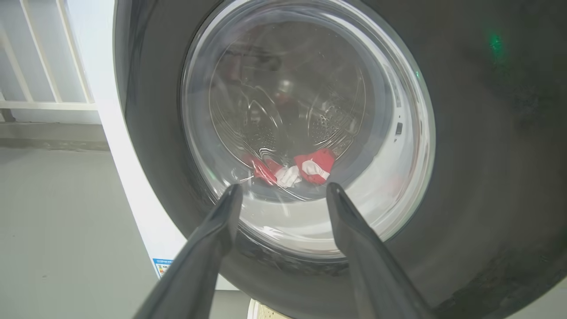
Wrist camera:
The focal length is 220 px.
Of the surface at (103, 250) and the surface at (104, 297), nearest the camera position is the surface at (104, 297).
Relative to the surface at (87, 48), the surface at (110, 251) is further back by 36.0 centimeters.
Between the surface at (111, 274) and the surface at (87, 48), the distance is 59.9 centimeters.
